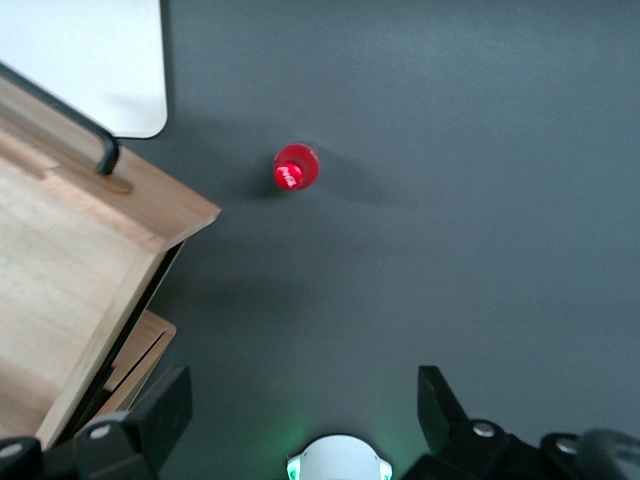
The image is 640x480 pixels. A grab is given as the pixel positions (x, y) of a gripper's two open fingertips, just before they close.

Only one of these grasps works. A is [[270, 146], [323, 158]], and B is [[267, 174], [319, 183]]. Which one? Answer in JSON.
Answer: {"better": "B", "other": "slips"}

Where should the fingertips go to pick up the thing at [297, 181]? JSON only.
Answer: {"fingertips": [[291, 205], [300, 137]]}

